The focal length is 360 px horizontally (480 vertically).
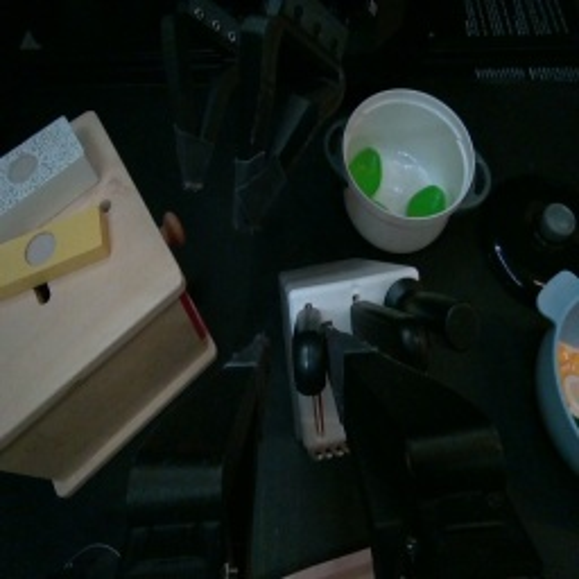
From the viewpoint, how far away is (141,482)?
7.0 cm

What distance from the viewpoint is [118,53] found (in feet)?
1.397

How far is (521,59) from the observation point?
41.9 centimetres

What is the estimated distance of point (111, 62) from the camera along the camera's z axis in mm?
426

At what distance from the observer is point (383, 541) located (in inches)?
3.88

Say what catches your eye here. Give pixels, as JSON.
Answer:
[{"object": "wooden box", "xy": [91, 317]}, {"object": "cleaver", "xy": [392, 329]}, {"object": "white bowl", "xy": [410, 173]}]

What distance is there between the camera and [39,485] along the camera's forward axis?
10.22 inches
